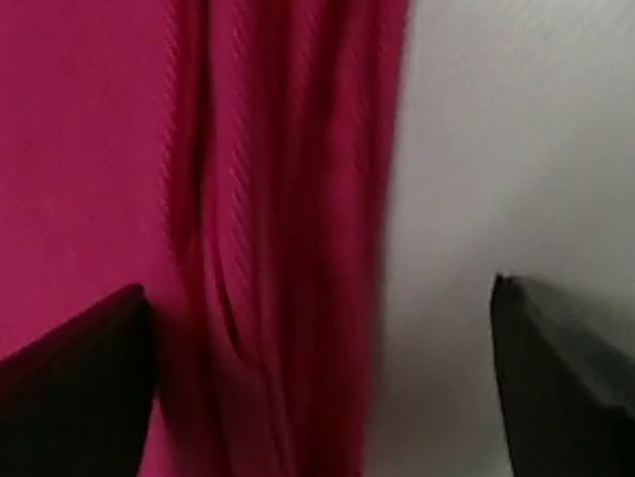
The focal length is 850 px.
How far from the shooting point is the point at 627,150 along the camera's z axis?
140mm

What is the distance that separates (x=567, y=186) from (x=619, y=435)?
73 mm

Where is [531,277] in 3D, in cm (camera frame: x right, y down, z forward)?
(3.9, 0.7, 15.3)

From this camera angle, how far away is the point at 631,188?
0.141 m

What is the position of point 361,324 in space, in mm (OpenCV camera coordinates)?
(8, 16, 156)

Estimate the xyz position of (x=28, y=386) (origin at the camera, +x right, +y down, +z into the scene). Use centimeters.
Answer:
(-3.3, 1.7, 9.8)

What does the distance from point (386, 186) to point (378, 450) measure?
0.190 ft

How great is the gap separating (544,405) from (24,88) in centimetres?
11.3

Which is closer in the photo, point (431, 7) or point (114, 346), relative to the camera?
point (114, 346)

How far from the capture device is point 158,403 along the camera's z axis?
0.500ft

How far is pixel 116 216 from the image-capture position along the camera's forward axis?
0.522 feet

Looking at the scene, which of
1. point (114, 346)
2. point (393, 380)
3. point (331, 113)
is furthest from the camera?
point (393, 380)

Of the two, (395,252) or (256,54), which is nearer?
(256,54)

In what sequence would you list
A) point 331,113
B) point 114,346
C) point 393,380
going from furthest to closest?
point 393,380
point 331,113
point 114,346

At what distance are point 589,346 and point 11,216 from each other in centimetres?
12.0

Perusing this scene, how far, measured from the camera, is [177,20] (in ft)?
0.443

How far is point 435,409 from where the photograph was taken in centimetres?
17.0

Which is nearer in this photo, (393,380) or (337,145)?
(337,145)

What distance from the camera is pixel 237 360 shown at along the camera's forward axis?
14.2cm

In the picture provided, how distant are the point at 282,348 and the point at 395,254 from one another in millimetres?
32

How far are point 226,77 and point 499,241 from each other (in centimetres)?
5.8

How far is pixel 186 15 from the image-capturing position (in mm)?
135

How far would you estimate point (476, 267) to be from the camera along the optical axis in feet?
0.519
